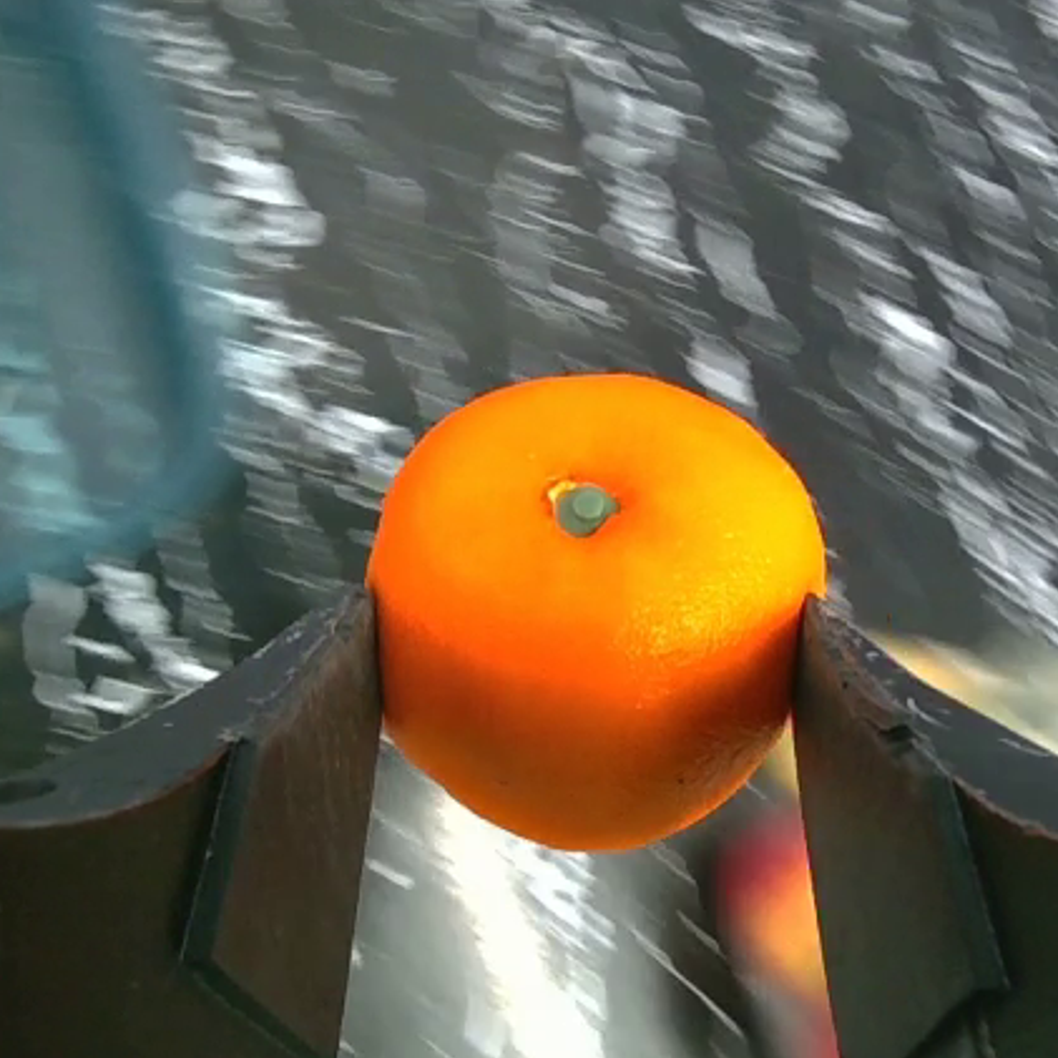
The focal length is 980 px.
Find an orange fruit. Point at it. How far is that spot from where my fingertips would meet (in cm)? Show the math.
Where the fingertips would meet: pixel (596, 624), depth ≈ 14.9 cm
Orange fruit: pixel (596, 556), depth ≈ 13.2 cm
Forward = object depth − fingertip depth = 13.2 − 14.9 = -1.7 cm
Right of the fingertips ≈ 0.0 cm
Down from the fingertips ≈ -1.1 cm
Total distance = √(forward² + right² + down²) = √((-1.7)² + 0.0² + (-1.1)²) = 2.0 cm
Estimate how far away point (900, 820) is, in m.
0.095
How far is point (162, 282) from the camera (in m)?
0.448
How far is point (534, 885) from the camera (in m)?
0.415
